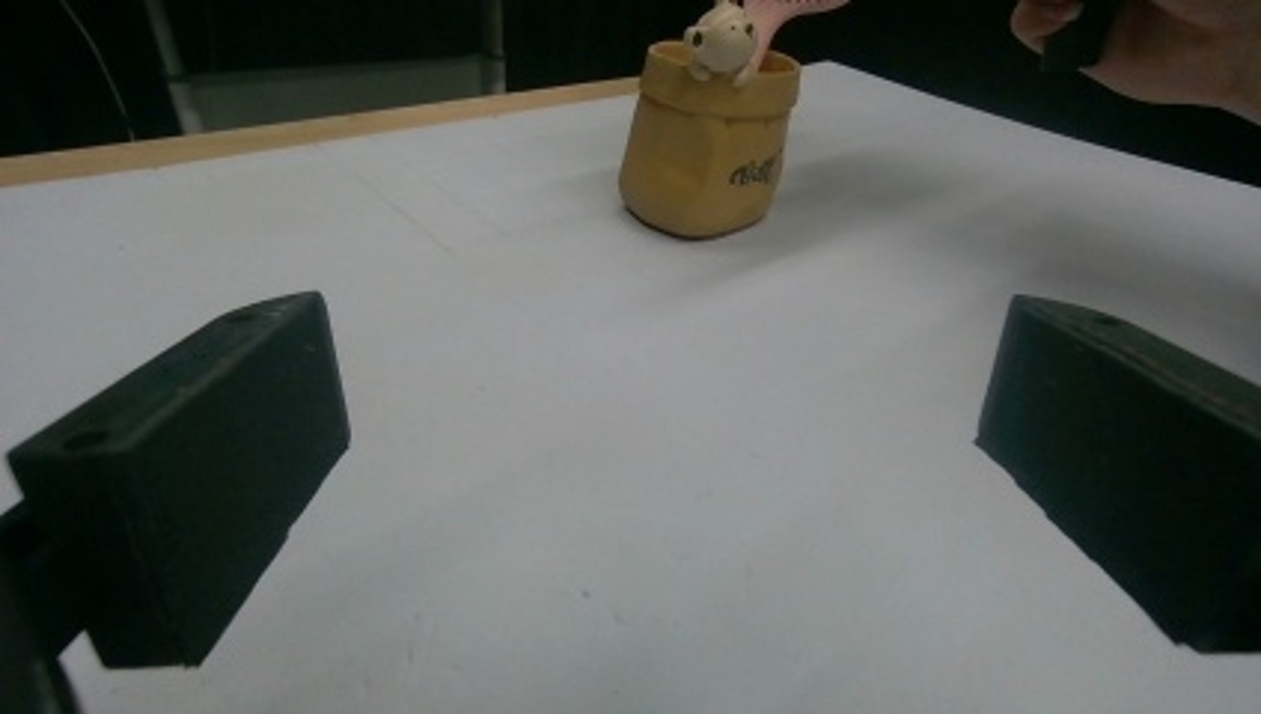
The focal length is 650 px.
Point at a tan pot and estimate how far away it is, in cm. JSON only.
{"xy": [703, 162], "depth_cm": 29.6}
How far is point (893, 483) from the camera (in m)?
0.200
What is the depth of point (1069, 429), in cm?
7.5
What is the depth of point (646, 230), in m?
0.324
